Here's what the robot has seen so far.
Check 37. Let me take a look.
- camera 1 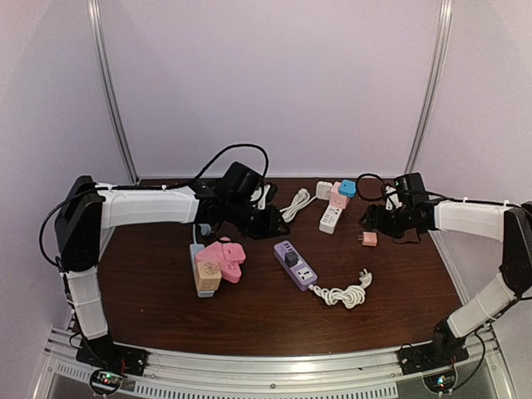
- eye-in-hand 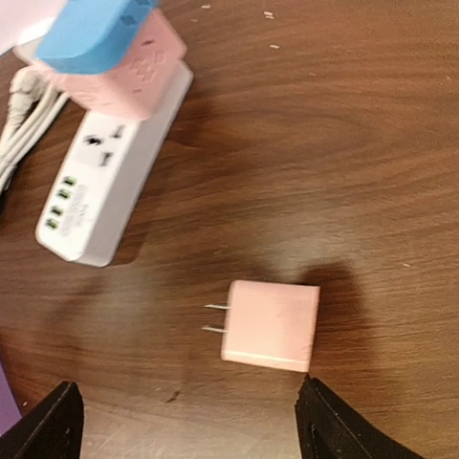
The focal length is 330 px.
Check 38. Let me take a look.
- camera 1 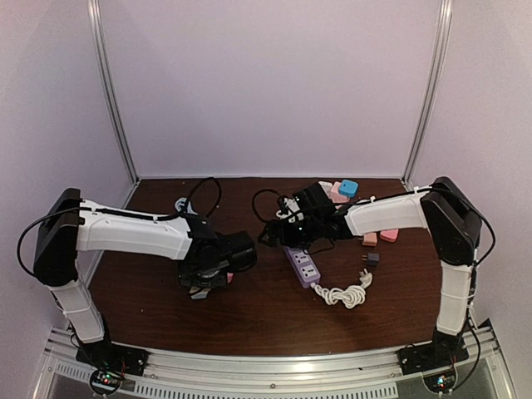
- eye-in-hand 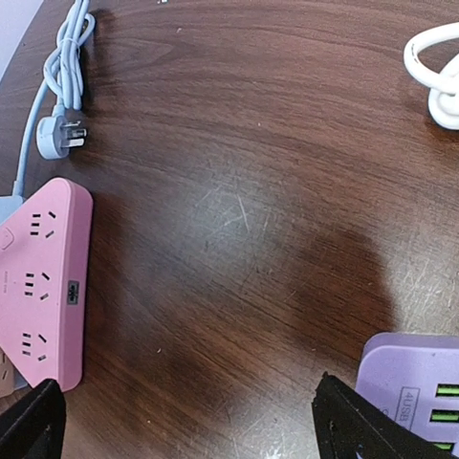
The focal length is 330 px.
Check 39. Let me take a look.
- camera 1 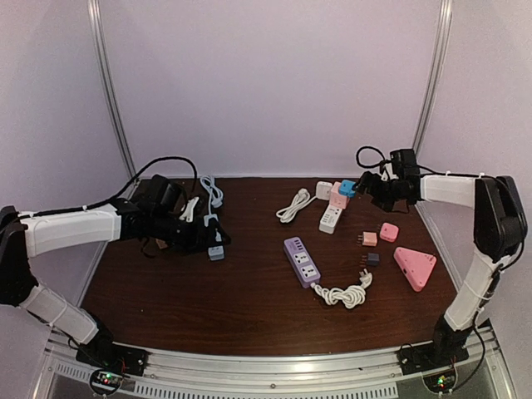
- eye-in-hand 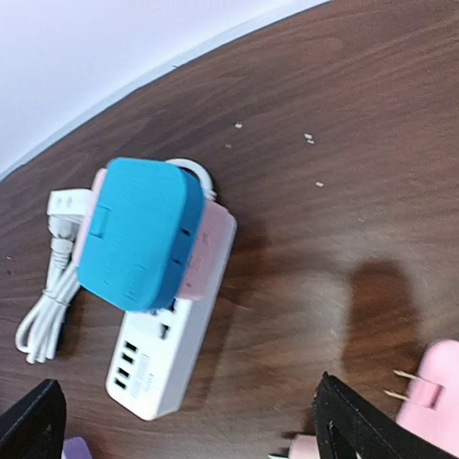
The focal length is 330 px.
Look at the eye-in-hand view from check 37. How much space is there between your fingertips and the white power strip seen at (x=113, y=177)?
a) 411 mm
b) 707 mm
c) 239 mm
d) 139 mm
d
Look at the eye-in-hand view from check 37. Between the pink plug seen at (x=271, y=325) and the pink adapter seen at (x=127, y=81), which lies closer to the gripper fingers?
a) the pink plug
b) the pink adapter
a
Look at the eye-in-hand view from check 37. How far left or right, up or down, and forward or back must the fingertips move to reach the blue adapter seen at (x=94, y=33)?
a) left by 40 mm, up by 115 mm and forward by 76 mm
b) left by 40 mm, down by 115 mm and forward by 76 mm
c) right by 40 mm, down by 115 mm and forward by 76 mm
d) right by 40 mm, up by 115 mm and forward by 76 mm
a
